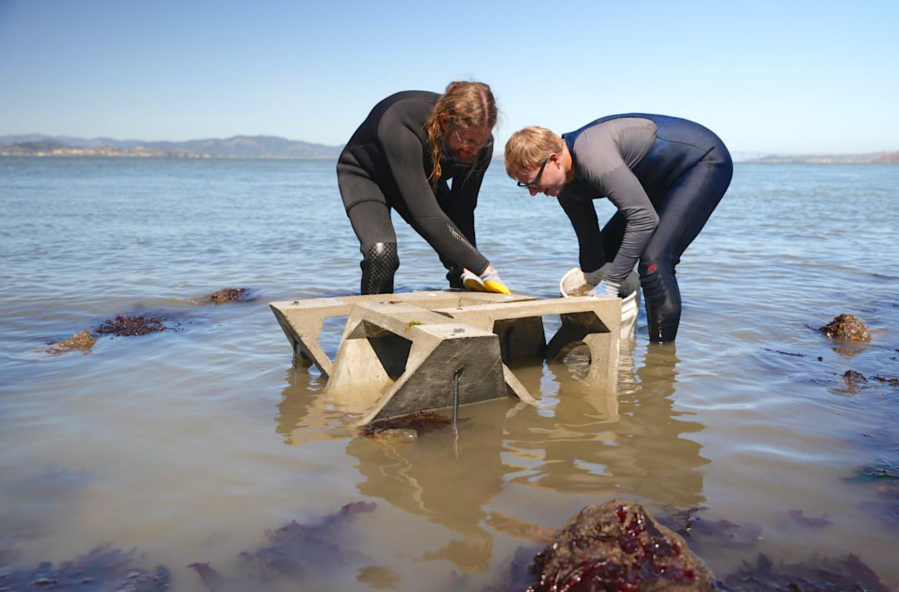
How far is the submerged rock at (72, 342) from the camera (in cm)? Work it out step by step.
Opposite edges: (47, 352), (89, 331)
Actual size ≈ 34.9 cm
Size in pixels = √((89 - 47)² + (352 - 331)²) = 47 px
Focal length ≈ 700 px
Distance from the camera = focal length · actual size / size in pixels = 700 · 34.9 / 47 = 519.8 cm
